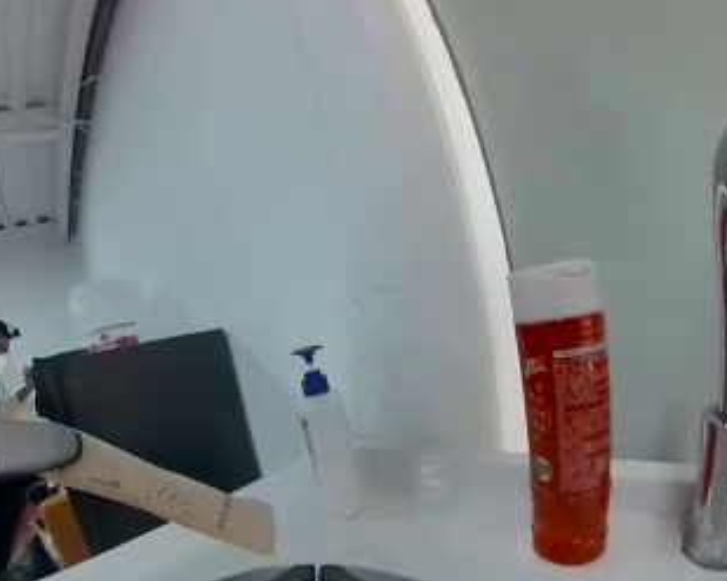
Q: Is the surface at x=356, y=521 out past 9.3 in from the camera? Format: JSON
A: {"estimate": true}
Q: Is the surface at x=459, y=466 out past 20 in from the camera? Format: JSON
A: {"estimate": false}
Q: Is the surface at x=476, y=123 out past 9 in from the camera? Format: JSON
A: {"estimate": true}
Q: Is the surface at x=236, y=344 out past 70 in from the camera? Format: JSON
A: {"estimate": false}
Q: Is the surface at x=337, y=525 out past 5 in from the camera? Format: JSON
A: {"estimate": true}
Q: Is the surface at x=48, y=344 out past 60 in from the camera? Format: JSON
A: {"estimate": true}
